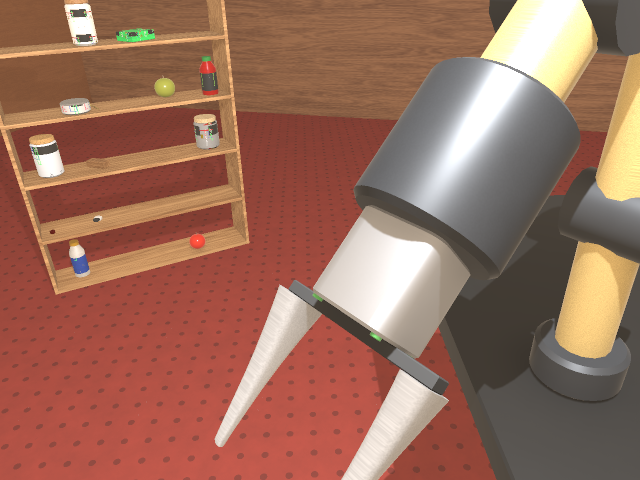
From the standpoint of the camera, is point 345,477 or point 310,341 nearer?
point 345,477

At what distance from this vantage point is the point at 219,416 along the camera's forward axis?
1.269 meters

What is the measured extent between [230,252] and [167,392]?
2.423ft

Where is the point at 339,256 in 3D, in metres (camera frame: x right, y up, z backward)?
(0.008, -0.007, -0.215)

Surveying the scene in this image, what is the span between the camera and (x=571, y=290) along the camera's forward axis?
0.395 meters

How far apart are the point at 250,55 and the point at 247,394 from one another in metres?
3.733

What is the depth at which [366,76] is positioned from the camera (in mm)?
3490

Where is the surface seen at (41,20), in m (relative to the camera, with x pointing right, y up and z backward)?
(-2.016, 1.589, -3.660)

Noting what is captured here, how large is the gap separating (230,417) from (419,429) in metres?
0.089

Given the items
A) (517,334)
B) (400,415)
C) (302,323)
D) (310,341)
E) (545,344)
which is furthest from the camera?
(310,341)

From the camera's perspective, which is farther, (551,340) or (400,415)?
(551,340)

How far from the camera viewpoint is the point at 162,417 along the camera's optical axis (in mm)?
1271

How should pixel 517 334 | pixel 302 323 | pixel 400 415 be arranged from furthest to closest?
pixel 517 334
pixel 302 323
pixel 400 415

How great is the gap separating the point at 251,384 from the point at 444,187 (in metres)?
0.124

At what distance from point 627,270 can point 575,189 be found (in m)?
0.069

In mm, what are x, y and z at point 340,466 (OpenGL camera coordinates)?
(46, -509, -1136)

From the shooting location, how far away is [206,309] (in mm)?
1665

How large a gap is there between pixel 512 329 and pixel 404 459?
2.543 ft

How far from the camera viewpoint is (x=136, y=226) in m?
2.208

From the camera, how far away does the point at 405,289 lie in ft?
0.637

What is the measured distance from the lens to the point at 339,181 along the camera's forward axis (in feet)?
8.543

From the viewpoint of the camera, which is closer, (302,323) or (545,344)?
(302,323)

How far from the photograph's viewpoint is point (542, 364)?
0.419 m
